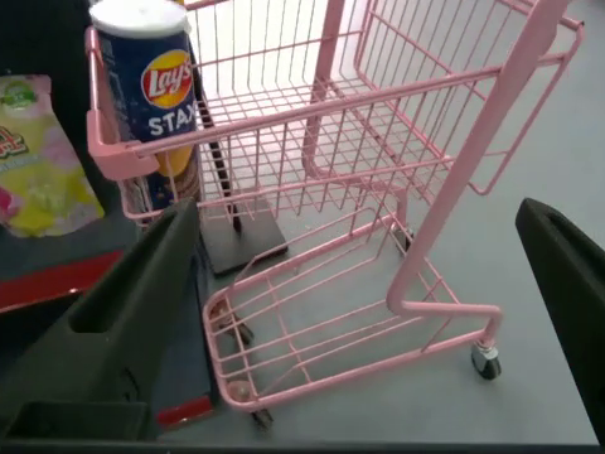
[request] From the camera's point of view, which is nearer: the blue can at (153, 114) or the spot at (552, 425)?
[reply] The blue can at (153, 114)
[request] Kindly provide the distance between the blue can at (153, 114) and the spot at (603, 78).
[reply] Approximately 217.0 cm
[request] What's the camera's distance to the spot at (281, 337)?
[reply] Approximately 100.2 cm
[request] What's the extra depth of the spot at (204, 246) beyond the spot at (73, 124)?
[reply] Approximately 62.5 cm
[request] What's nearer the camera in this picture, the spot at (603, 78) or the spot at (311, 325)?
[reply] The spot at (311, 325)
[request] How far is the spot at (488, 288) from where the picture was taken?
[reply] Approximately 110.2 cm
